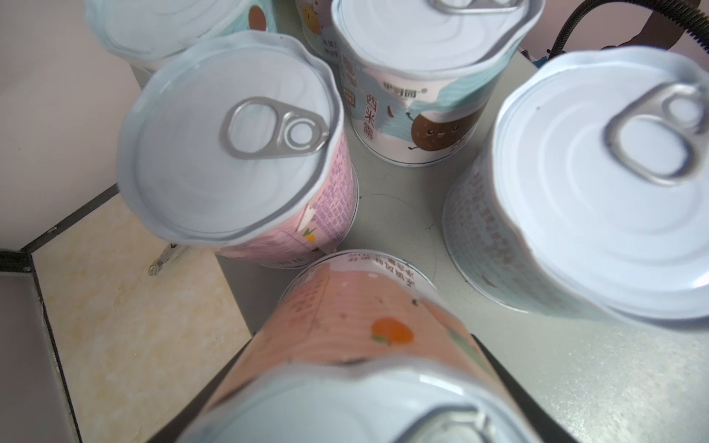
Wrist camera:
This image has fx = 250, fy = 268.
> What's the distance from my viewpoint to the point at (x=194, y=55)? Answer in mm.
89
> Range to the point at (x=326, y=104)? Answer in mm.
81
> Find out if the point at (x=553, y=341) is farther than 56 mm from the camera
Return a boolean.
true
> How far back from the lens is the point at (x=459, y=119)? Answer in mm.
104
> Depth of the point at (x=407, y=72) from the viewer? Answer in mm.
81
> depth from camera for the point at (x=443, y=93)
Answer in mm.
88
> Give me the depth of the point at (x=191, y=242). Answer in mm.
71
